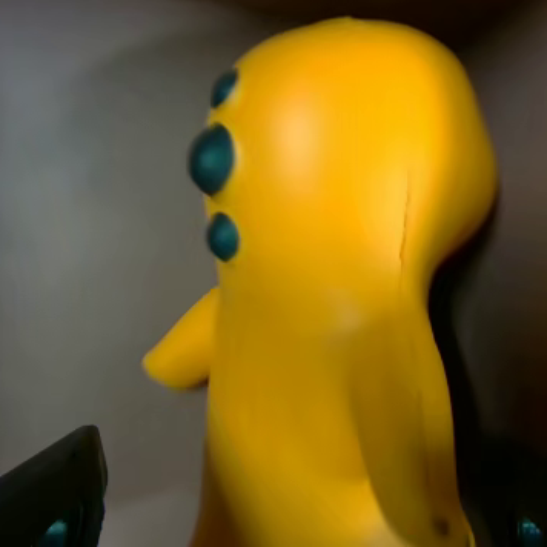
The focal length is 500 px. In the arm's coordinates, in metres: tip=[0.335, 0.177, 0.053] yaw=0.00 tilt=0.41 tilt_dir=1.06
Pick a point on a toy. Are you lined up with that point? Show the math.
Toy: at (341, 157)
Spot straight below the gripper: (303, 451)
Gap right in the picture ≈ 0.004 m
Gap up in the picture ≈ 0.054 m
Picture right, in the arm's axes = (cos(yaw), sin(yaw)) = (cos(0.00), sin(0.00)) = (1.000, 0.000)
Picture up, in the arm's axes = (-sin(yaw), cos(yaw)) = (0.000, 1.000)
Move = gap right · picture right + gap up · picture up = 0.004 · (1.000, 0.000) + 0.054 · (0.000, 1.000) = (0.004, 0.054) m
Target = tip + move = (0.335, 0.177) + (0.004, 0.054) = (0.339, 0.231) m
Distance to move = √(0.004² + 0.054²) = 0.054 m
Lined up (within 0.02 m)? 0.054 ≥ 0.02, so no
